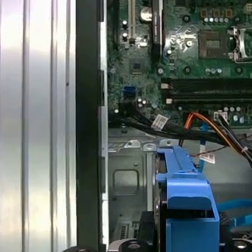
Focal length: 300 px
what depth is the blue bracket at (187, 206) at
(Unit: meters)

0.120 meters

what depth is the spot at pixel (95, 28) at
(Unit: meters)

0.265 meters

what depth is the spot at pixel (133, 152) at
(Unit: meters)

0.433 meters

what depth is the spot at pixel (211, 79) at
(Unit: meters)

0.412 meters

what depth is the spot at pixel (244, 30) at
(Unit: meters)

0.409 meters

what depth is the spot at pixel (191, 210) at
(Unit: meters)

0.123 meters

